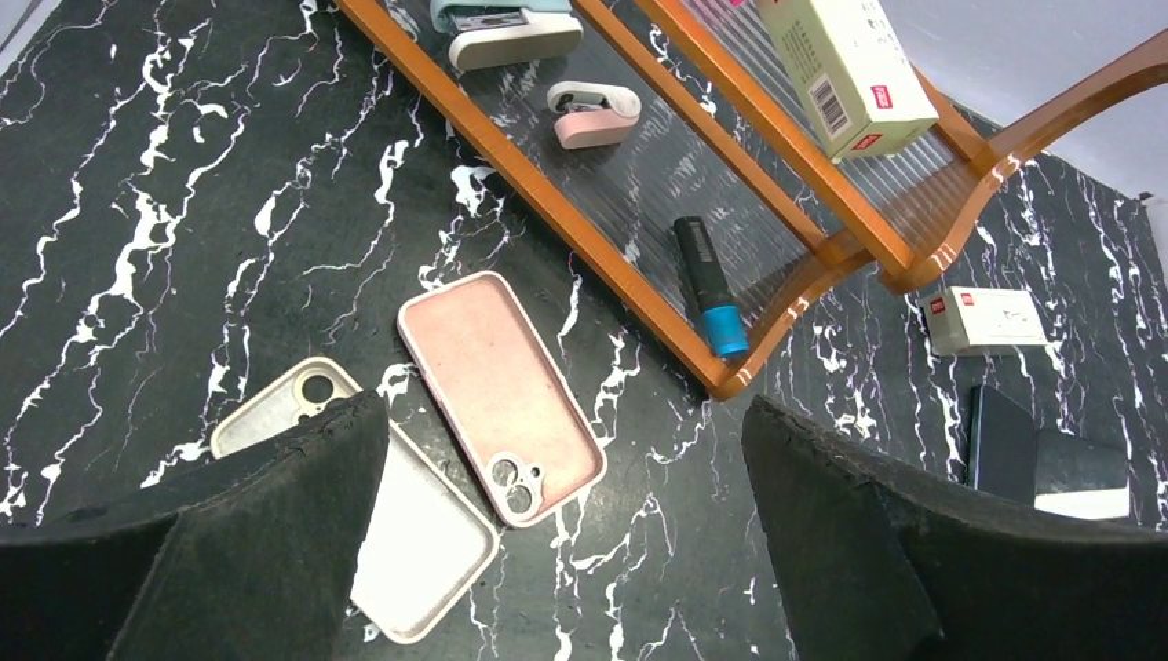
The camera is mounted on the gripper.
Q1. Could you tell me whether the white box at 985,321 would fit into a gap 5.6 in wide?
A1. Yes.

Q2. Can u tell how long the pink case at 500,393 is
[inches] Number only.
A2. 6.0

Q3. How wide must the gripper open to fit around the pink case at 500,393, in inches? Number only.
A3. 3.0

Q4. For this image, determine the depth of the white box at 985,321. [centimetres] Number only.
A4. 51.7

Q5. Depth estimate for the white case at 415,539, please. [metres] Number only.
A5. 0.324

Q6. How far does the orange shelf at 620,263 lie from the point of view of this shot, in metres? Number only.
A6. 0.403

